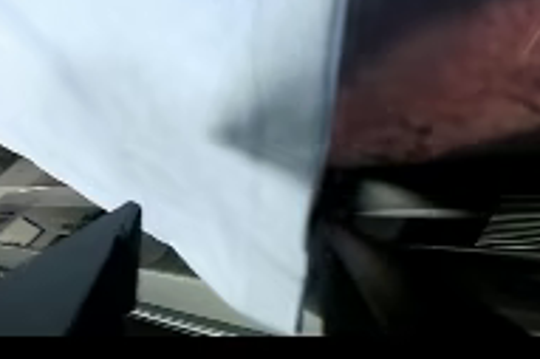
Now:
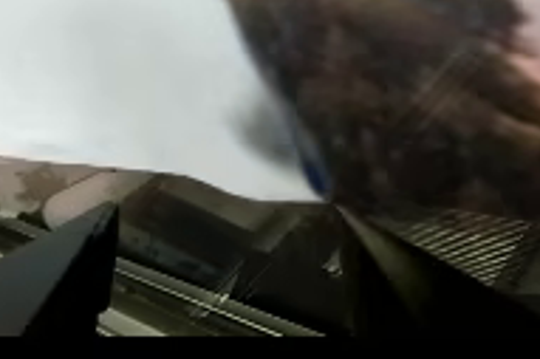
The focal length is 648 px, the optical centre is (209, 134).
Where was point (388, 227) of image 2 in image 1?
on the gripper
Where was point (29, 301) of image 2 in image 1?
on the gripper
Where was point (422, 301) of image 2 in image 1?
on the gripper
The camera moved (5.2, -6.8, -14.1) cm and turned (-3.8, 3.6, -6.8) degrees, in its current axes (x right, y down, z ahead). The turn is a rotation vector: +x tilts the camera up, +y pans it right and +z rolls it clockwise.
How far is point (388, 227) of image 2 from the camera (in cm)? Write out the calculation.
Same point in image 1: it moves with the camera, so can't triangulate
Depth by eye ~ 17.1 cm
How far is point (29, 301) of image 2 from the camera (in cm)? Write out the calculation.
Same point in image 1: it moves with the camera, so can't triangulate
Depth by eye ~ 13.7 cm
